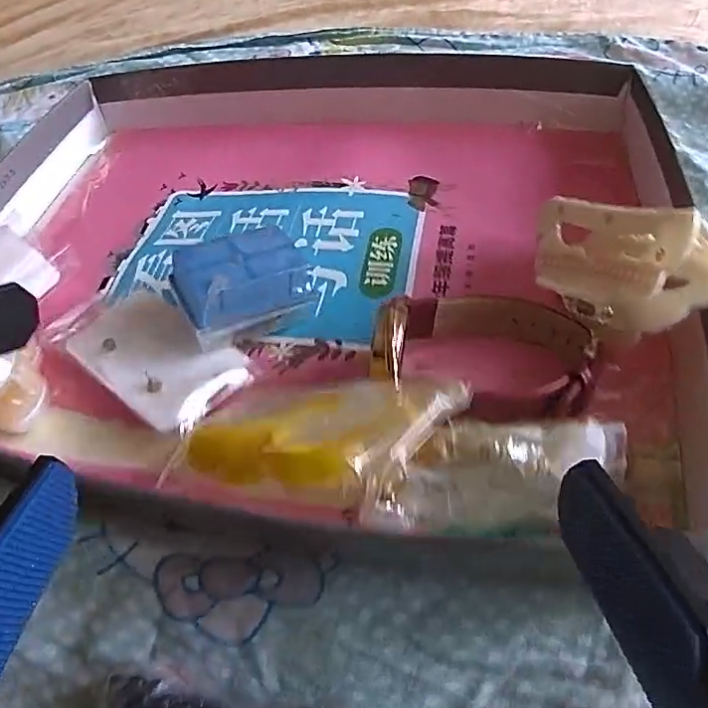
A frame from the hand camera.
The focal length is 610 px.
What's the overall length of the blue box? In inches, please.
I'd put the blue box at 1.8 inches.
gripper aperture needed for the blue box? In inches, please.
Approximately 1.2 inches.
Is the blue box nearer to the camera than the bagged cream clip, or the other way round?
That's the bagged cream clip.
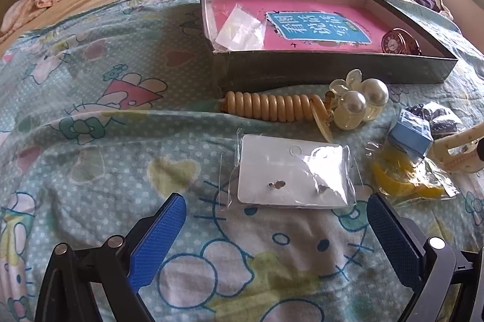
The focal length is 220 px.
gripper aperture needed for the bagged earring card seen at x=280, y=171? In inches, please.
Approximately 1.5 inches.
